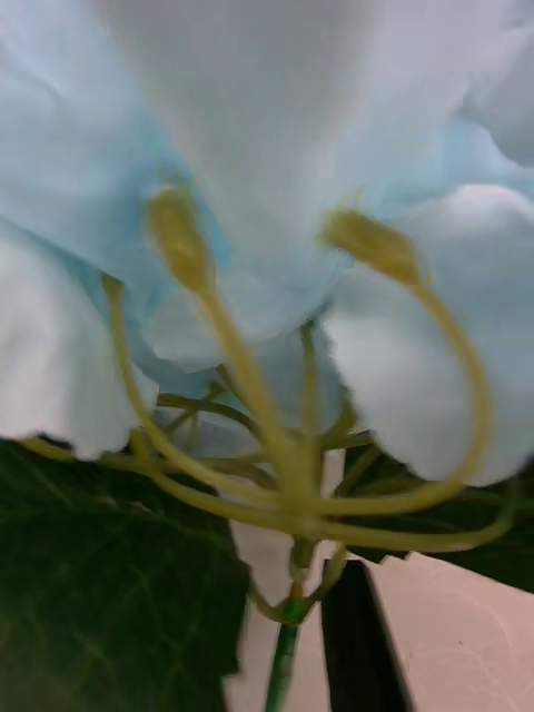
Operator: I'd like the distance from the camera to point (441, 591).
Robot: 4.6 in
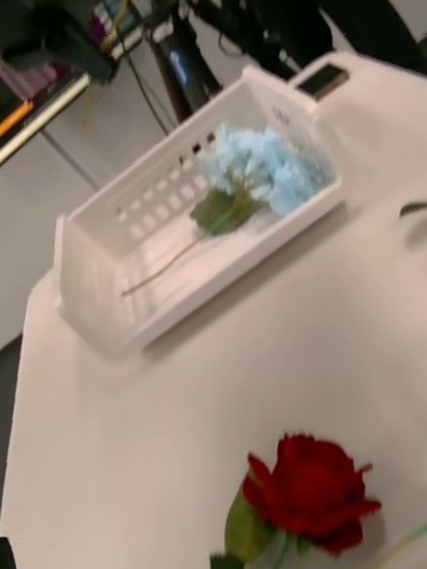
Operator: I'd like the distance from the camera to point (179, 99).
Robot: 46.4 in
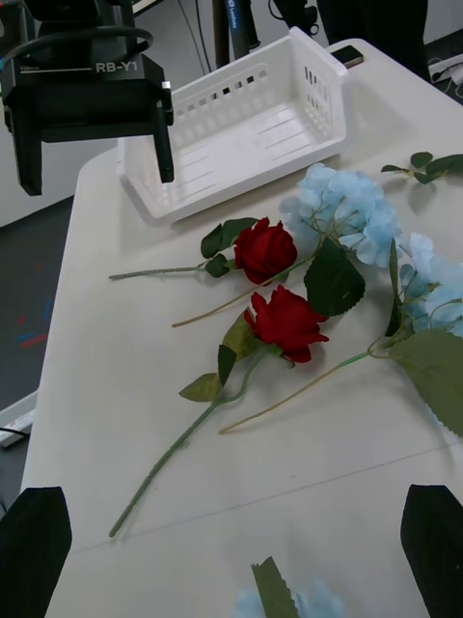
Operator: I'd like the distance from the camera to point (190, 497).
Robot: 14.5 in
